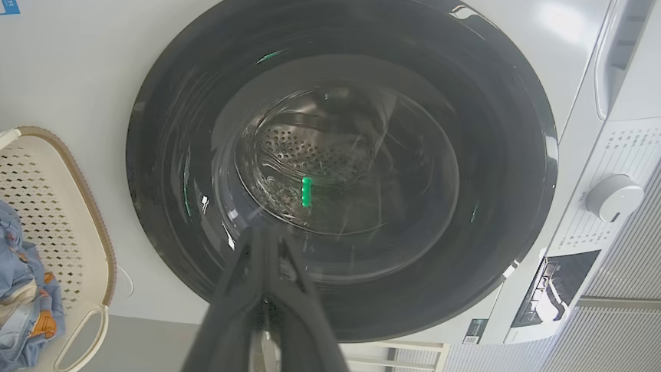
Prompt: Checking: how far is pixel x=628, y=70 from pixel x=19, y=172 (cm)? Digits only.
Response: 66.7

Prompt: What distance separates pixel x=491, y=110 from the camera (cm)? Digits only.
Response: 38.1

Prompt: Quick one: depth of the door at x=169, y=129 (cm)? Digits only.
Response: 38.0

Prompt: How far from the door at x=169, y=129 is pixel x=565, y=207 (cm)? Digits only.
Response: 45.2

Prompt: For the log: distance between pixel x=491, y=110 and pixel x=45, y=2 (cm)? Digits only.
Response: 45.0

Prompt: How much distance separates the camera from pixel x=628, y=70 (cm)? Digits only.
Response: 37.4

Prompt: So how far is pixel x=431, y=125 from pixel x=156, y=208 (cm)? Digits only.
Response: 33.5

